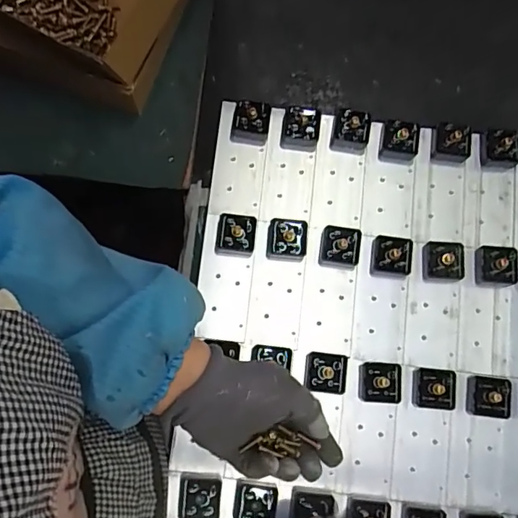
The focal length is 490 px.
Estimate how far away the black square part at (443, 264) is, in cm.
46.5
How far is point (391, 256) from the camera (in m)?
0.456
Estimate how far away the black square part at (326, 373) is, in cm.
44.6
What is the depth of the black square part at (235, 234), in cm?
46.3
